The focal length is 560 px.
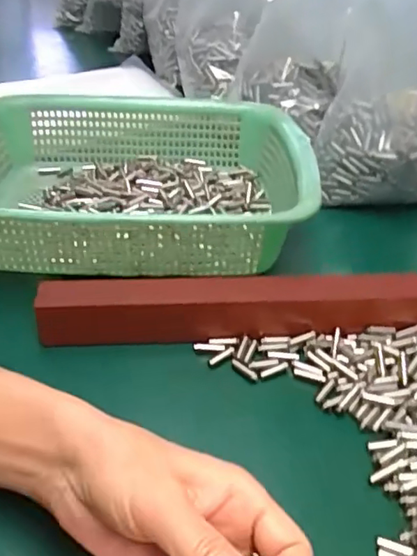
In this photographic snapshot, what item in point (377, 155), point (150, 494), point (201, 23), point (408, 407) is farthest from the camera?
point (201, 23)

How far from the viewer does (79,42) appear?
0.974 meters

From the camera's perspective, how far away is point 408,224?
1.799ft

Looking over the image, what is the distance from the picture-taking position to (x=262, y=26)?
0.550 meters

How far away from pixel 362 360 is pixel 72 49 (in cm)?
84.5

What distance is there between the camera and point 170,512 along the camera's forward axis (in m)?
0.213

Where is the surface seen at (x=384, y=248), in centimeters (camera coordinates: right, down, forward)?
(17.8, -3.0, 56.4)

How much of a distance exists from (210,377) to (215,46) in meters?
0.443

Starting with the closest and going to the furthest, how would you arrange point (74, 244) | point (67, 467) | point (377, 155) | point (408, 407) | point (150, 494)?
1. point (150, 494)
2. point (67, 467)
3. point (408, 407)
4. point (74, 244)
5. point (377, 155)

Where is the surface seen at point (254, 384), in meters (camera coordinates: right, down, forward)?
(0.031, 0.069, 0.369)

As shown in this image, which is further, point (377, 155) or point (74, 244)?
point (377, 155)

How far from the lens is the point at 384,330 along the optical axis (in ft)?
1.298

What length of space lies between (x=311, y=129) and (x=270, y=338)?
0.267m

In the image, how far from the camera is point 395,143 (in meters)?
0.494

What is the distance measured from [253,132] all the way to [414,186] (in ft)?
0.533

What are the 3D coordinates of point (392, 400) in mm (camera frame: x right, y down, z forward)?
(116, 76, 352)

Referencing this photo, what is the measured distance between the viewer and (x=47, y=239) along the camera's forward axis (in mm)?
395

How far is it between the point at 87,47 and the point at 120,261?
686 mm

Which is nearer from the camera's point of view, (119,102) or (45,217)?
(45,217)

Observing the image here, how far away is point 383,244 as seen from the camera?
1.845 ft

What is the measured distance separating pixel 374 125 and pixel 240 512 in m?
0.377

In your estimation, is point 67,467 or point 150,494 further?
point 67,467

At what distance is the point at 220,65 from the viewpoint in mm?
658
